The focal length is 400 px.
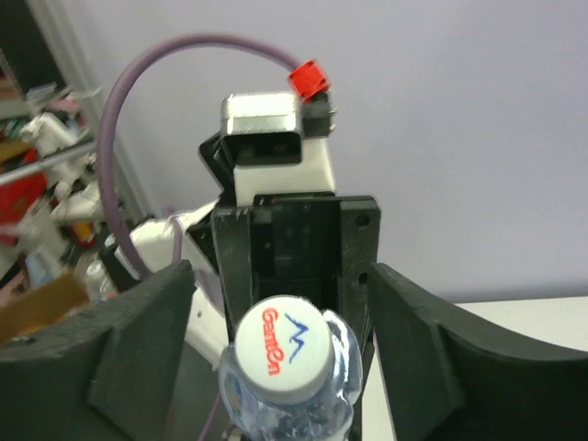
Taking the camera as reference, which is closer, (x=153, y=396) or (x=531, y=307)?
(x=153, y=396)

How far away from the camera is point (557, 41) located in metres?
0.54

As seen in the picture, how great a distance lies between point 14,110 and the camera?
2.42 meters

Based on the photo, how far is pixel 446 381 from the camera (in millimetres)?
80

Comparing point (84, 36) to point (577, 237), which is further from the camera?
point (577, 237)

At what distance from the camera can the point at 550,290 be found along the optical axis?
31.80 inches

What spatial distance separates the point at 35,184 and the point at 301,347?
2.74 m

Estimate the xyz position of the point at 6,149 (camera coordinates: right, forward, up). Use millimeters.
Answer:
(-1681, 2280, 416)

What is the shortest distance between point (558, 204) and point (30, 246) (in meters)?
2.58

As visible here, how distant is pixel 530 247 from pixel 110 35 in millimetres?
797

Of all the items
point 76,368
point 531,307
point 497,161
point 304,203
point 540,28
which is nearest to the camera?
point 76,368

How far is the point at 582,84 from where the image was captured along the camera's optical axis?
1.865 ft

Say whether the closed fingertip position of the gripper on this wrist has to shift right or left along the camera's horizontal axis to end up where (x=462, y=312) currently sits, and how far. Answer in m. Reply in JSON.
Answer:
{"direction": "right", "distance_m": 0.046}

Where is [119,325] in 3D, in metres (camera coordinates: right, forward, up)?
(-0.038, 0.086, -0.023)

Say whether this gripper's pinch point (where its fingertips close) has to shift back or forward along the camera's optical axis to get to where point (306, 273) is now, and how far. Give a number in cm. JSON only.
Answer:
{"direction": "forward", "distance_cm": 9.2}

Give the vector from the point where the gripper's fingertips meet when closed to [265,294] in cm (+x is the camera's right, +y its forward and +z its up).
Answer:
(-1.2, 9.6, -2.7)

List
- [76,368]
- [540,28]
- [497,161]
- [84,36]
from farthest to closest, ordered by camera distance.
[497,161] → [84,36] → [540,28] → [76,368]

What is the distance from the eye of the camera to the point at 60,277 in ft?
4.37

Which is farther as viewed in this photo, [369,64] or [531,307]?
[531,307]

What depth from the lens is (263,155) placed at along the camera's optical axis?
225 mm

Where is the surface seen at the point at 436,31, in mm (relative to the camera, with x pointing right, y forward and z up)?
(194, 540, 256)

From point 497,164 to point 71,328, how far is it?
2.269 feet

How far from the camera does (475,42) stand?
0.54 metres

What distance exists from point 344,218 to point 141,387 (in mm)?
142

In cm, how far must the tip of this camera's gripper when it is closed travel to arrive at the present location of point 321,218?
8.5

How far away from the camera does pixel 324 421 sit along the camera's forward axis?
141 millimetres

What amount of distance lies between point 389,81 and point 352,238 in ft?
1.42
